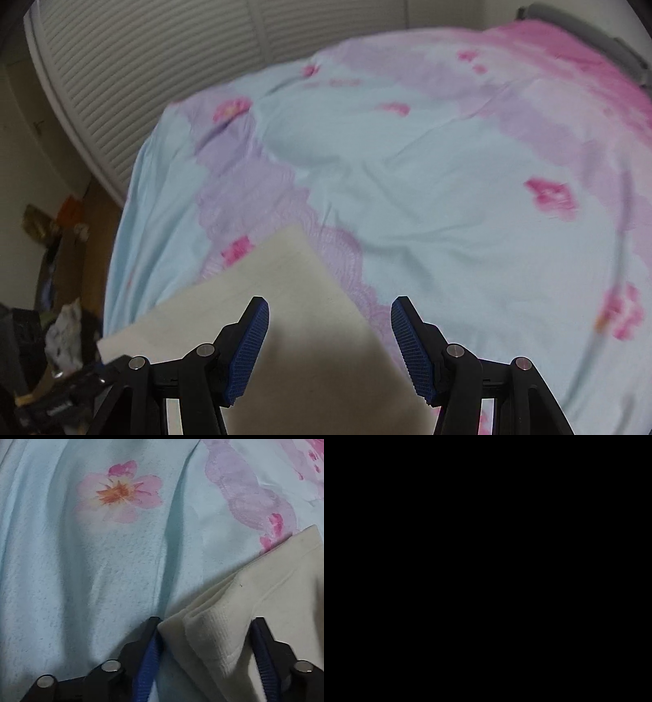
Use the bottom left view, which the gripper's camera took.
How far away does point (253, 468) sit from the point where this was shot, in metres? 0.284 m
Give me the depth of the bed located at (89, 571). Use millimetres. 118 mm
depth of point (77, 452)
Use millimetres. 165 mm
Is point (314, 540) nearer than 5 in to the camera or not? no
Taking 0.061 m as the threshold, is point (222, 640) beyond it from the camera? yes
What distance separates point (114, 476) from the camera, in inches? 5.9 in
